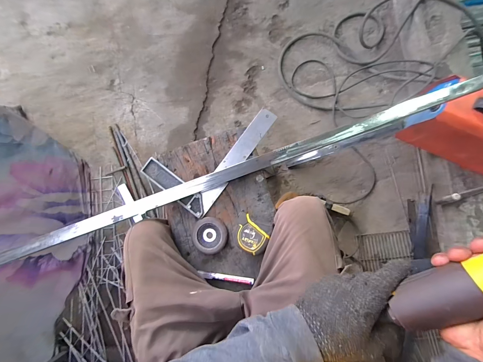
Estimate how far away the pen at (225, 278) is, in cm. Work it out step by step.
Edges: (198, 274), (254, 282)
Real span across the line of sight ≈ 12.4 cm
Apparent span = √((254 - 198)² + (282 - 274)²) = 57 px
Focal length ≈ 230 px
Depth = focal length · real span / apparent span = 230 · 12.4 / 57 = 50.0 cm
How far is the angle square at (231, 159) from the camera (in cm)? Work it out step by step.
Edges: (265, 108), (186, 210)
Real span across the line of sight ≈ 30.6 cm
Apparent span = √((265 - 186)² + (210 - 108)²) = 129 px
Depth = focal length · real span / apparent span = 230 · 30.6 / 129 = 54.6 cm
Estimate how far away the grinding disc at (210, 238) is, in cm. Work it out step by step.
Edges: (210, 216), (210, 255)
Real span across the line of sight ≈ 8.7 cm
Apparent span = 255 - 216 = 39 px
Depth = focal length · real span / apparent span = 230 · 8.7 / 39 = 51.3 cm
